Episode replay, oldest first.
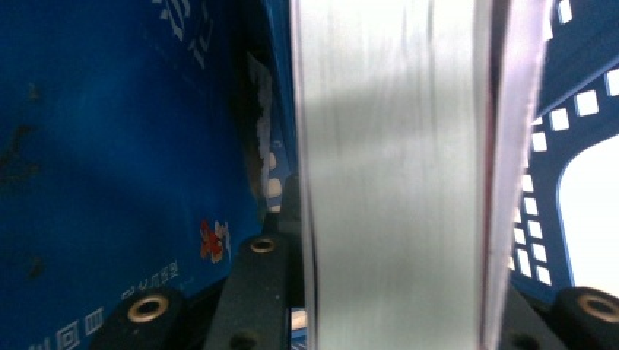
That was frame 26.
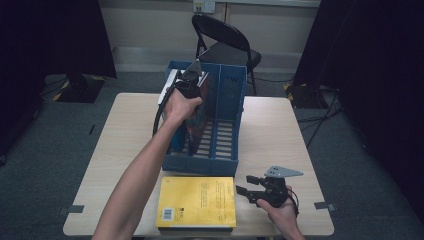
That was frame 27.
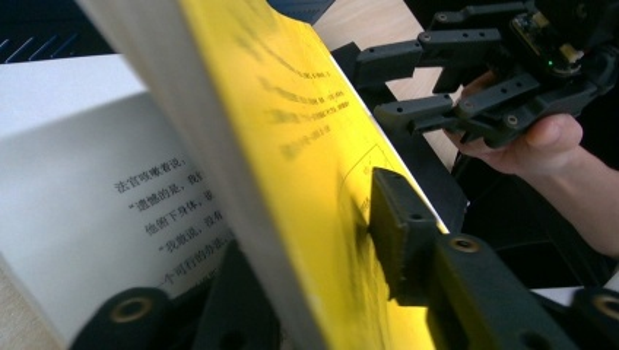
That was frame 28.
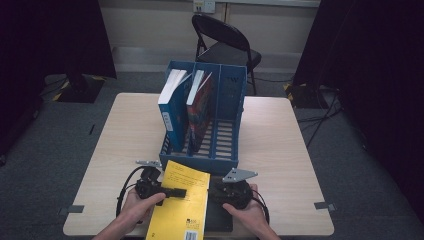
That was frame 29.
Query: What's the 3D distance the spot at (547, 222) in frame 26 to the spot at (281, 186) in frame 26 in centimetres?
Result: Approximately 20.0 cm
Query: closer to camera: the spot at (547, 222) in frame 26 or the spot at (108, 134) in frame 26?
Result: The spot at (108, 134) in frame 26
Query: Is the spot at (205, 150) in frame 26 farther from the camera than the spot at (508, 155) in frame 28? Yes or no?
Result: No
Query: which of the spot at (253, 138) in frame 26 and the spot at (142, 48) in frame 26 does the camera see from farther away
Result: The spot at (253, 138) in frame 26
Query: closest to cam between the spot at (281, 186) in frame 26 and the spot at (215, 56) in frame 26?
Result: The spot at (215, 56) in frame 26
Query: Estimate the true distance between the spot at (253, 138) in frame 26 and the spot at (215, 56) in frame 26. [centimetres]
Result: Approximately 9.4 cm
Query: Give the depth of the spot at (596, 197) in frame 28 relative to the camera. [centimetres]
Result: Approximately 28.0 cm
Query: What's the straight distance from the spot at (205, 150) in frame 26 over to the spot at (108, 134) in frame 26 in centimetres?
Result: Approximately 5.5 cm
